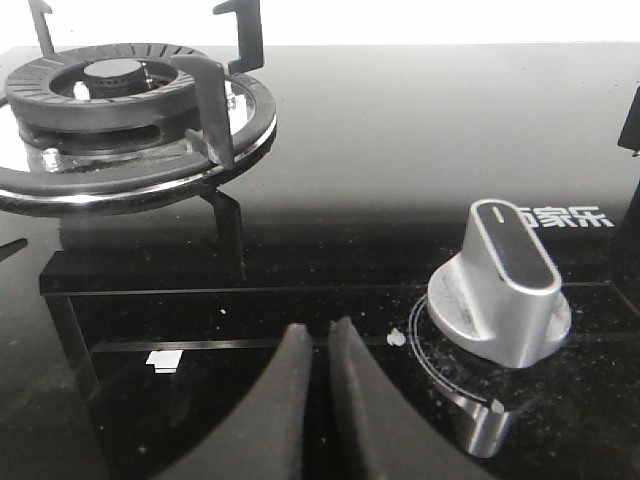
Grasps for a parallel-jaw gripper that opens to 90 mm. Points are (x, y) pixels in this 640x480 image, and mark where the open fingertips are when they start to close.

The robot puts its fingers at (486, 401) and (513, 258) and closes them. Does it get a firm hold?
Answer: Yes

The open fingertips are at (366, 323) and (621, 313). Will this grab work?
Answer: Yes

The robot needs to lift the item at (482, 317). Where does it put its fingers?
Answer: [[392, 292], [609, 351]]

